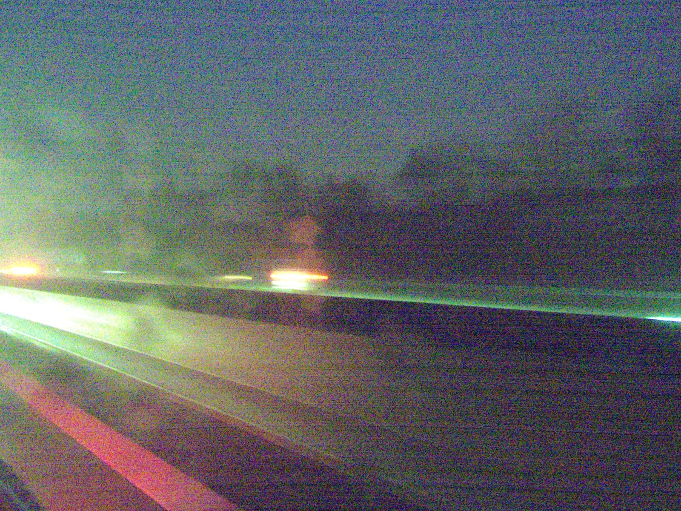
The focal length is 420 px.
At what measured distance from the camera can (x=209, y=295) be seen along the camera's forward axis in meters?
7.96

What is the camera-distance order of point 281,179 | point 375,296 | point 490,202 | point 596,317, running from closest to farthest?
point 596,317, point 375,296, point 490,202, point 281,179

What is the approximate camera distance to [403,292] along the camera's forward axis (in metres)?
5.25

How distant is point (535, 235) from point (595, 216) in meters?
4.27

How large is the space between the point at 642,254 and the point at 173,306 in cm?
2783

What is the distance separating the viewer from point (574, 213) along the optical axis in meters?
31.6

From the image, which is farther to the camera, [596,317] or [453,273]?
[453,273]

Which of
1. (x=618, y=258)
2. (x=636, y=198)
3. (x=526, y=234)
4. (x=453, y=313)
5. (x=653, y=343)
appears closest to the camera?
(x=653, y=343)

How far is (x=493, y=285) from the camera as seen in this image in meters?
29.0

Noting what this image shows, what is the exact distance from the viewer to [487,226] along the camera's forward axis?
36.3m

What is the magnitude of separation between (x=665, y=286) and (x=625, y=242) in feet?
18.0

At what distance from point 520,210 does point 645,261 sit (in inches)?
411

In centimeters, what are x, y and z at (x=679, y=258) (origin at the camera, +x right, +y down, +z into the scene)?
(1933, 16, 2455)

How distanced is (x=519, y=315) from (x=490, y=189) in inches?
1461

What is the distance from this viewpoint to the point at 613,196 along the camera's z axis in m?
30.0

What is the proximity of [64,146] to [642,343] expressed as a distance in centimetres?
428

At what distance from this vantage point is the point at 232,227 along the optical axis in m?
58.2

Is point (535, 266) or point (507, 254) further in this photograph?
point (507, 254)

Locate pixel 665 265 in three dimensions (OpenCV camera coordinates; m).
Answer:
(18.48, 0.52, 24.50)

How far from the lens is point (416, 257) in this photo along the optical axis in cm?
3795

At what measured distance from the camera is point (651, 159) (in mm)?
26321

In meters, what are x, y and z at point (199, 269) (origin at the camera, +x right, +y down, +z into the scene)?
(-17.93, 1.76, 53.73)
